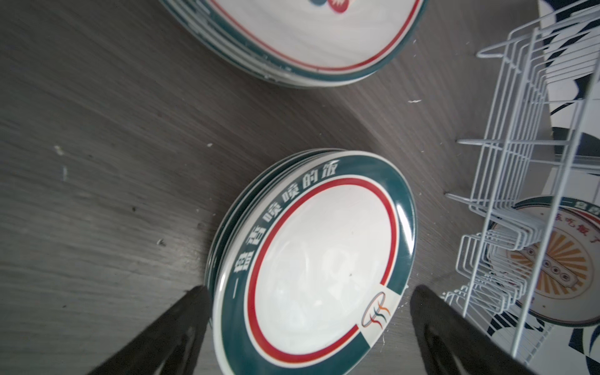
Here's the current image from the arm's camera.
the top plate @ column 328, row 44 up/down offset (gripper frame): 9.9 centimeters up.
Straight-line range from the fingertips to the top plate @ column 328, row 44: 12.6 centimeters.
